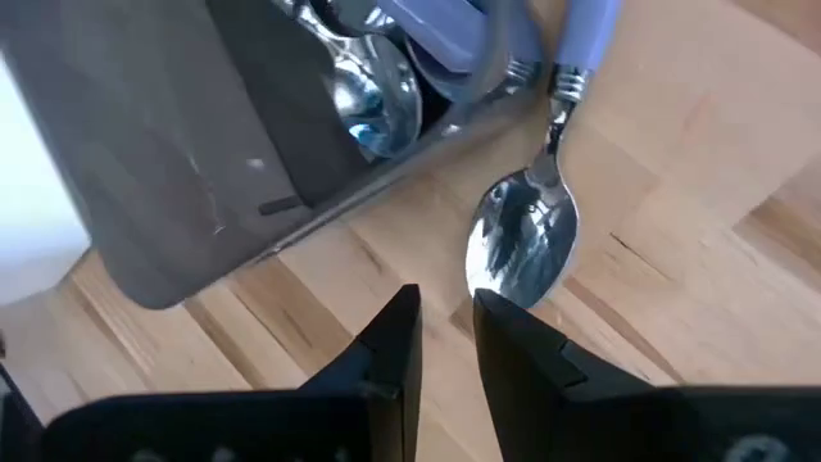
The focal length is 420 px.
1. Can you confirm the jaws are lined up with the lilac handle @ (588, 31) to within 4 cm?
No.
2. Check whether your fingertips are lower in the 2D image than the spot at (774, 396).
No.
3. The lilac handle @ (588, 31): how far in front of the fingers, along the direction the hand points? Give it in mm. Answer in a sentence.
The fingertips would draw even with the lilac handle @ (588, 31) after a forward move of 30 mm.
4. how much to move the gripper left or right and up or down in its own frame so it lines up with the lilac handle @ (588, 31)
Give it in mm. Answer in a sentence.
To center the lilac handle @ (588, 31) on the tool axis, the gripper moves 36 mm right and 67 mm up.
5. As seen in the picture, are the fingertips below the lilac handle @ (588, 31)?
Yes.
